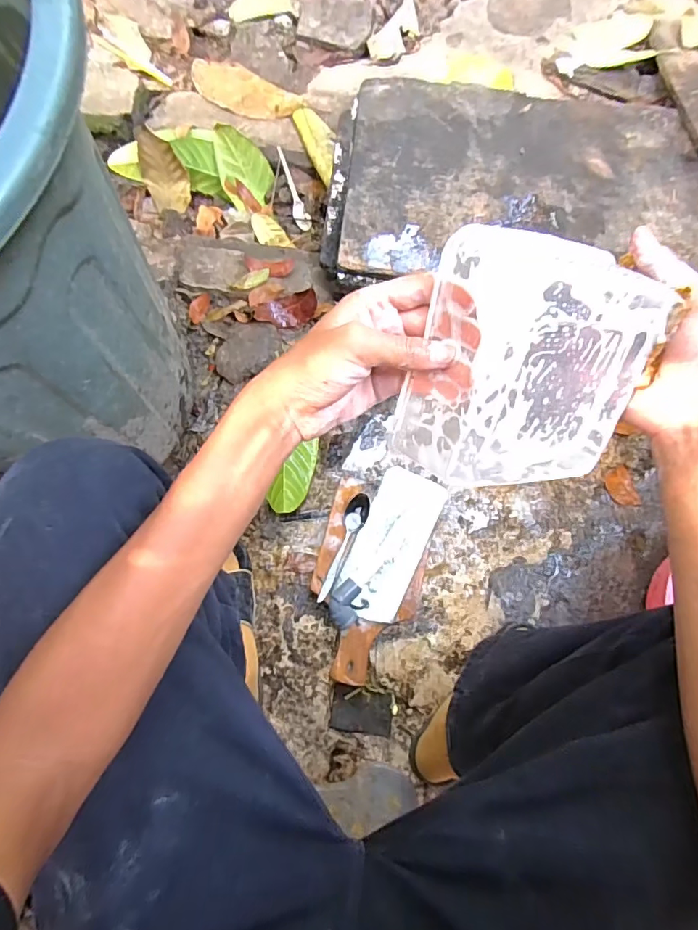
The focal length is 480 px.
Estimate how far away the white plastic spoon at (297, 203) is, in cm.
96.1
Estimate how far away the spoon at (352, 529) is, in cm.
73.6
